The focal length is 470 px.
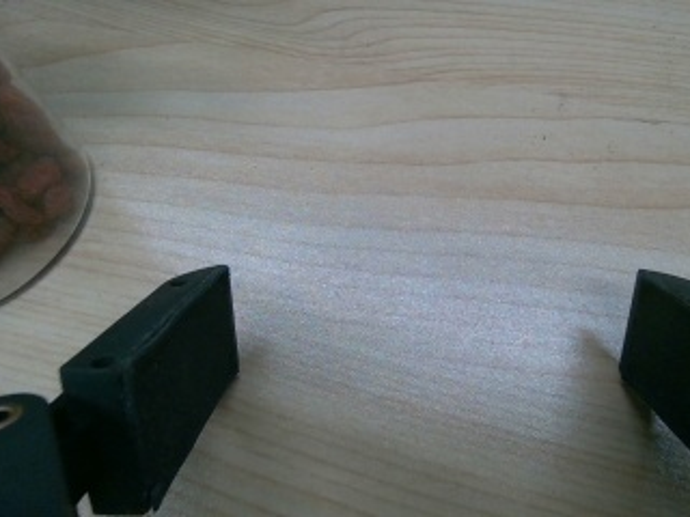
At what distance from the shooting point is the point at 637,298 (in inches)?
3.06

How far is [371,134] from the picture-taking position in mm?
132

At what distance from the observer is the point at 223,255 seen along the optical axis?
117 millimetres

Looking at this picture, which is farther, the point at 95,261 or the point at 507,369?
the point at 95,261

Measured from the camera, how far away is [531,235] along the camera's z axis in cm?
11.2

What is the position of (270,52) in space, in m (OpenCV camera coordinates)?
(-0.023, -0.065, 0.151)

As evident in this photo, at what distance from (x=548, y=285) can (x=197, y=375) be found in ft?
0.26

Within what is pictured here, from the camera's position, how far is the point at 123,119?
0.14 metres

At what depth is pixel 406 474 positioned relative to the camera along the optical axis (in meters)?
0.09

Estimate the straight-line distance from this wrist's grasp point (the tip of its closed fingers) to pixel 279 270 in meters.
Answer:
0.04

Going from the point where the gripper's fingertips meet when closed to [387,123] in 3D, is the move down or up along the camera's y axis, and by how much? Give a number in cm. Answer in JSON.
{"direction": "up", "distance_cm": 4.5}

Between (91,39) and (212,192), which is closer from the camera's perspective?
(212,192)

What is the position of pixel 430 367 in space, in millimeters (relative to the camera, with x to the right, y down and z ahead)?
(18, 23, 99)

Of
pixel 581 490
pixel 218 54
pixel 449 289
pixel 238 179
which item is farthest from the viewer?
pixel 218 54

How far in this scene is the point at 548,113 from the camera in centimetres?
13.1

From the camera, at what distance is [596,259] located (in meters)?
0.11

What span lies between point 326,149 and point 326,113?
0.045ft

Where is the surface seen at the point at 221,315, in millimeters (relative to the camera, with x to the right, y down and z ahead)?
(-21, 10, 82)

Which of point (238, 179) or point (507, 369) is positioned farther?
point (238, 179)

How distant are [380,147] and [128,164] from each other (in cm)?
6.9

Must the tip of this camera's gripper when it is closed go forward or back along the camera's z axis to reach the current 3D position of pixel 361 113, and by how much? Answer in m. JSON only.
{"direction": "forward", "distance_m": 0.025}

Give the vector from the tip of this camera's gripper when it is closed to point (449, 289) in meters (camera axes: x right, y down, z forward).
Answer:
(0.005, 0.001, -0.004)

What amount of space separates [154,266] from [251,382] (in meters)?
0.04

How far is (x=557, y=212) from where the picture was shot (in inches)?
4.53

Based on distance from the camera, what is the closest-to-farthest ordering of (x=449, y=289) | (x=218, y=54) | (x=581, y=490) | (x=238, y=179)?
(x=581, y=490)
(x=449, y=289)
(x=238, y=179)
(x=218, y=54)

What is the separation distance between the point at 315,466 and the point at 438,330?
0.04 meters

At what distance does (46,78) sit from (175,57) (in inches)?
1.54
